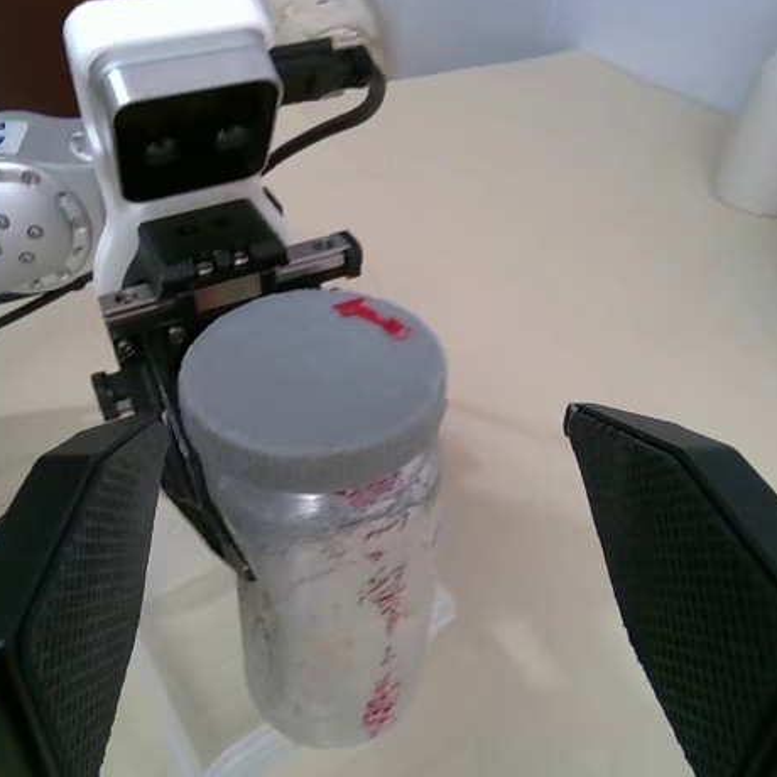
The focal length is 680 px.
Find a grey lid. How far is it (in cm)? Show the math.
Pixel: (313, 389)
Opposite edges: (179, 391), (445, 391)
Size in the image = 445 - 179 = 266 px
True size ≈ 4.7 cm
Depth = focal length × true size / size in the image = 680 × 4.7 / 266 = 12.0 cm
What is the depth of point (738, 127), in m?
0.53
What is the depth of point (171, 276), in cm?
17.4
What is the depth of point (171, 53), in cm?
15.3
